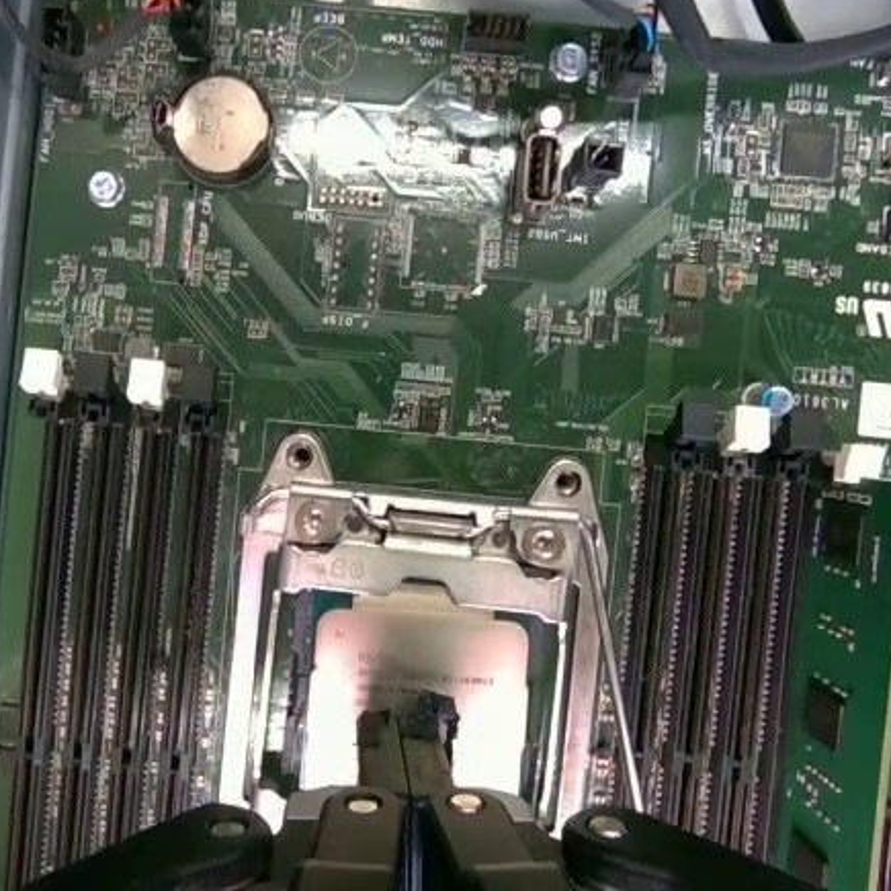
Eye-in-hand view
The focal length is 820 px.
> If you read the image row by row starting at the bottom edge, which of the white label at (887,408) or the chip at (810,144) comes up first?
the white label
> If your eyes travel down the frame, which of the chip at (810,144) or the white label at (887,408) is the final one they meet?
the white label
